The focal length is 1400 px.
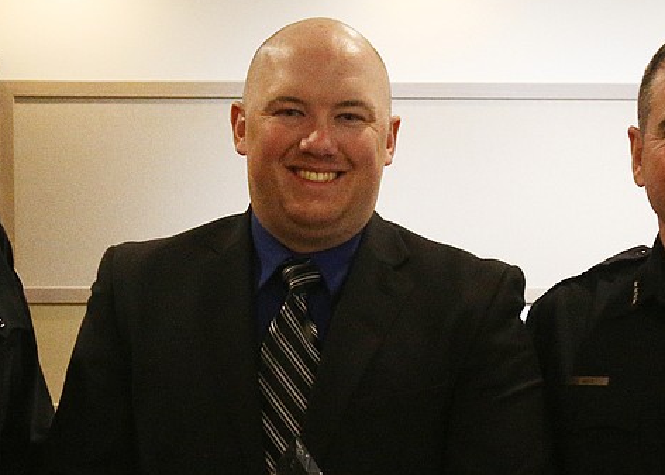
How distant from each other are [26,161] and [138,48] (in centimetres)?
97

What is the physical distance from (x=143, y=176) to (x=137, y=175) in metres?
0.04

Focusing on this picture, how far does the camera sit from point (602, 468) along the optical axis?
1911 millimetres

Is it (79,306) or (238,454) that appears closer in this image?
(238,454)

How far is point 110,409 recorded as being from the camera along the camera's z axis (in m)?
1.88

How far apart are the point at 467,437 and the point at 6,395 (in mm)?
687

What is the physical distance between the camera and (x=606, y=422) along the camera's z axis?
75.4 inches

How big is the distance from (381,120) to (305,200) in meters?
0.16

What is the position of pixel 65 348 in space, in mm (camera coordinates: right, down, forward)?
(-1639, 683, 8536)

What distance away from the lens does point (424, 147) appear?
28.2ft

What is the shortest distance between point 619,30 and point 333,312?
23.5 feet

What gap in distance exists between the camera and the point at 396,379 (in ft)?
5.96

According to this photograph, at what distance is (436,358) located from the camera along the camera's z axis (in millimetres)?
1835

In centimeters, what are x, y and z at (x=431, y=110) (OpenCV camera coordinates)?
(60, -77, 863)

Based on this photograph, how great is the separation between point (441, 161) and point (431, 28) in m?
0.80

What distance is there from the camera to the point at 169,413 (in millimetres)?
1838

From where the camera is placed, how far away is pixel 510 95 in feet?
28.3

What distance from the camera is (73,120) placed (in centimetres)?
854

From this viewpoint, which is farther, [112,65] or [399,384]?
[112,65]

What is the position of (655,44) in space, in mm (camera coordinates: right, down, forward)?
(1958, -1163, 8665)
